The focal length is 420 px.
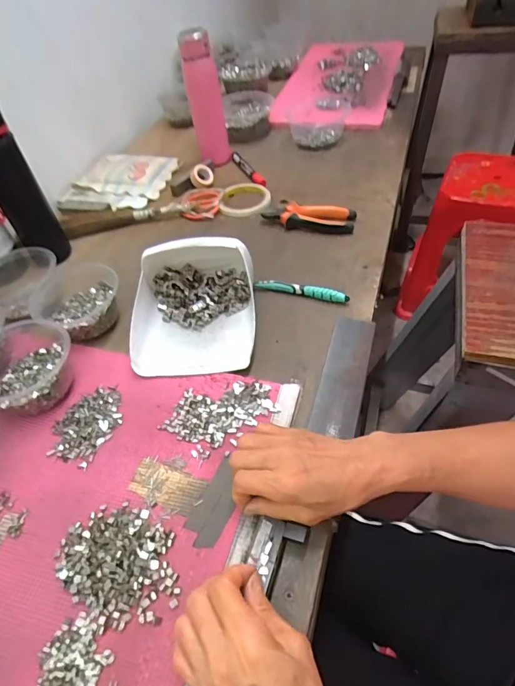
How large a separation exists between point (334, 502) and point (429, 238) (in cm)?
112.2

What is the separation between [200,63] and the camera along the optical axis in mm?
741

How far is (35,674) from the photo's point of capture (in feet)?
1.065

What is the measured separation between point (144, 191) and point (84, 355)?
0.400 metres

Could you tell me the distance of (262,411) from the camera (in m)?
0.457

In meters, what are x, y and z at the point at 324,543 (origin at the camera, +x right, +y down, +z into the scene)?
(0.060, 0.181, 0.383)

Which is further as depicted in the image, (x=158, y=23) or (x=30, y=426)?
(x=158, y=23)

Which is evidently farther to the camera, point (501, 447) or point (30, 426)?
point (30, 426)

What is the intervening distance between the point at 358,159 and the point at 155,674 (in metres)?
0.830

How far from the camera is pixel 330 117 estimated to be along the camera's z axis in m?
0.957

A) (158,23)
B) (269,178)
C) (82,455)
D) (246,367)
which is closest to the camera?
(82,455)

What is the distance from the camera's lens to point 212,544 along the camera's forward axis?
0.377 meters

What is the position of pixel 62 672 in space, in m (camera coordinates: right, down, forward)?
(-0.148, 0.250, 0.322)

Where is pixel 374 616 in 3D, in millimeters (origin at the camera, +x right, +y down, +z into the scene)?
(134, 315, 487)

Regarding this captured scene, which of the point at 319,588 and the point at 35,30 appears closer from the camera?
the point at 319,588

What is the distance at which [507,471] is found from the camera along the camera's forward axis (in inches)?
13.75

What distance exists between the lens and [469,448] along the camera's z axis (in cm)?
36.1

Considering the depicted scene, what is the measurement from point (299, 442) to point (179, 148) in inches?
33.59

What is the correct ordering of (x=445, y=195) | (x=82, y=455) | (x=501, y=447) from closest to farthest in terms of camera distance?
(x=501, y=447)
(x=82, y=455)
(x=445, y=195)

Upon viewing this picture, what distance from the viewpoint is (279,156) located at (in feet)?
2.794

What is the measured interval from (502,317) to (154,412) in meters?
0.468

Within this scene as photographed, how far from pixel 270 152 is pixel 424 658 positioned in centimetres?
84.6

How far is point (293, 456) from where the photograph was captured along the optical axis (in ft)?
1.128
